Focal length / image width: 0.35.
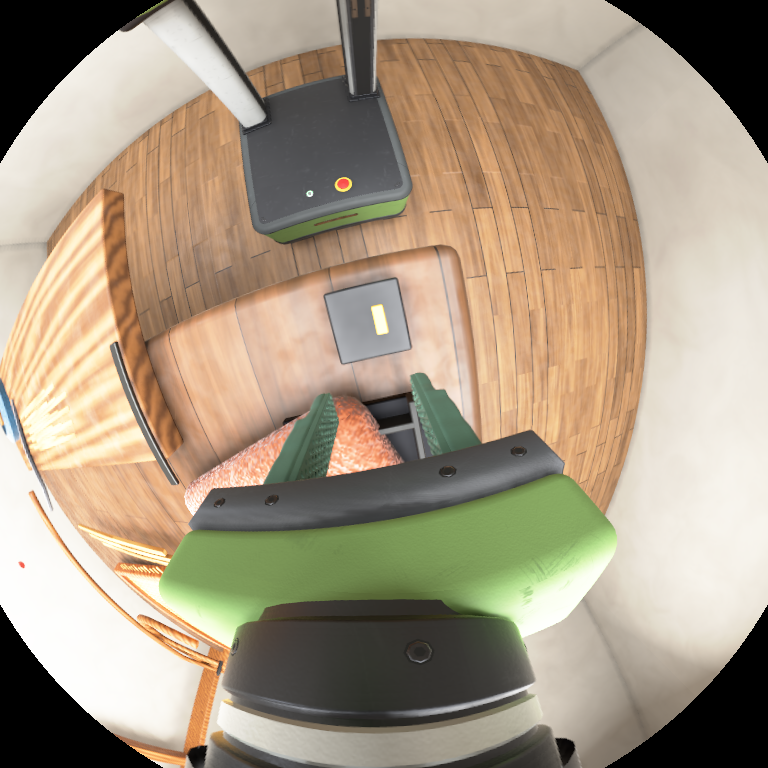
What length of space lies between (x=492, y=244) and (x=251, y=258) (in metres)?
0.960

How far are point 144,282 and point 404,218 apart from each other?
4.109ft

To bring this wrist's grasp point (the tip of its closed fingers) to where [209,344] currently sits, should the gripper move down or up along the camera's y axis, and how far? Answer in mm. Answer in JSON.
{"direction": "up", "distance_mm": 60}

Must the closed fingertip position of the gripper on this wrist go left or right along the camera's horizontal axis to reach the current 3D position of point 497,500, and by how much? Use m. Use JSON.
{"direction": "right", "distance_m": 0.032}

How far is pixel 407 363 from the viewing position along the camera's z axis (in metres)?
0.302

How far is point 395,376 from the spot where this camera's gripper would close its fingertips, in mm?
125

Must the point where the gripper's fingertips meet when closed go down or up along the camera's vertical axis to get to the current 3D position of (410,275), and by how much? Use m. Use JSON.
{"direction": "up", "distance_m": 0.127}

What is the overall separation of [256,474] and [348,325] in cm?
19.6

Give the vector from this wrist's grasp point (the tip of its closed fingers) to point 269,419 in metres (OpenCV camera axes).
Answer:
(-0.140, 0.035, 0.134)

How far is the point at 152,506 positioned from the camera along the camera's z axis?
0.384 metres

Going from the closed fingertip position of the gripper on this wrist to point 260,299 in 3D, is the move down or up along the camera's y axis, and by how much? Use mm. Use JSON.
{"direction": "up", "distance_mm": 107}

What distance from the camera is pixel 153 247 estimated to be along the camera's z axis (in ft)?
2.659

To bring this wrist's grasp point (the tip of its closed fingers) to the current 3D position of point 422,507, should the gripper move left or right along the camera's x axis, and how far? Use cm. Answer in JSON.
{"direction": "right", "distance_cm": 1.6}

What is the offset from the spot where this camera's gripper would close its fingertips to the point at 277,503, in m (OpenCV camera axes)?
(-0.023, 0.023, -0.119)

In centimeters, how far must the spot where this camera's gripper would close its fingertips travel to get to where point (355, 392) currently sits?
12.9

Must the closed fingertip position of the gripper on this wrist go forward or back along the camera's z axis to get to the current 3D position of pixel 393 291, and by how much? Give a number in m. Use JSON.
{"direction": "forward", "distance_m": 0.071}

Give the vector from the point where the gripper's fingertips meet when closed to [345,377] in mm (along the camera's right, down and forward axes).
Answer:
(-37, -18, 120)

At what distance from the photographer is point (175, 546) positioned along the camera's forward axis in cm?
43.1

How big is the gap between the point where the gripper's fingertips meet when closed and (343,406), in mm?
86

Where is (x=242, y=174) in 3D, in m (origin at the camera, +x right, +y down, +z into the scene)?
(-0.586, -0.868, 0.754)
